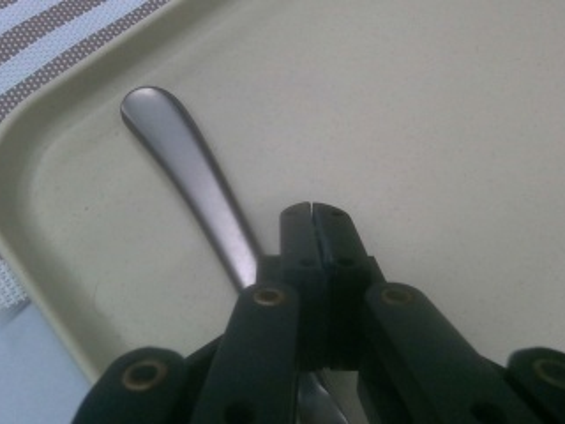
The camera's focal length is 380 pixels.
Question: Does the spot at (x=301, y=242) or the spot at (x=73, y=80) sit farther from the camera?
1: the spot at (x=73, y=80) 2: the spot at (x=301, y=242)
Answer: 1: the spot at (x=73, y=80)

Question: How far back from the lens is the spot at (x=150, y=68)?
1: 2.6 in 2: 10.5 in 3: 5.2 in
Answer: 3: 5.2 in

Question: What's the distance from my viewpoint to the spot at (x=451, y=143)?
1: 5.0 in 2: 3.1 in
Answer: 1: 5.0 in

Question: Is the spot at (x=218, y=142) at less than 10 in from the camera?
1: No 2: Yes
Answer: 2: Yes

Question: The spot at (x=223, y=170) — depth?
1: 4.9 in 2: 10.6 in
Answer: 1: 4.9 in

